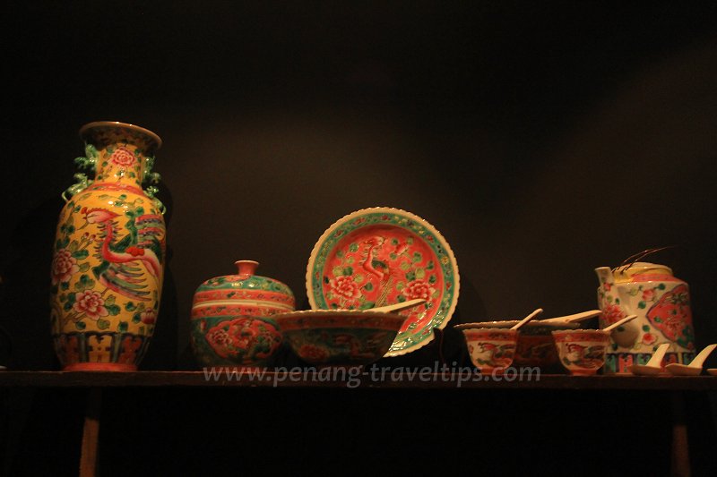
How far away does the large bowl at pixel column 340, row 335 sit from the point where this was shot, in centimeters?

120.2 centimeters

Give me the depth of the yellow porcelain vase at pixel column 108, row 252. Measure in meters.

1.233 meters

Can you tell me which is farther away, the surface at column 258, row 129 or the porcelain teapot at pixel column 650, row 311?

The surface at column 258, row 129

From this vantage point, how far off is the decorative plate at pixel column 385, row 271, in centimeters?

143.4 centimeters

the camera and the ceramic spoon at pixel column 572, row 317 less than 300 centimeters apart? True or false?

True

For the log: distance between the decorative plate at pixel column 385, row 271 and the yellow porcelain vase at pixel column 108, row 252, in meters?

0.465 meters

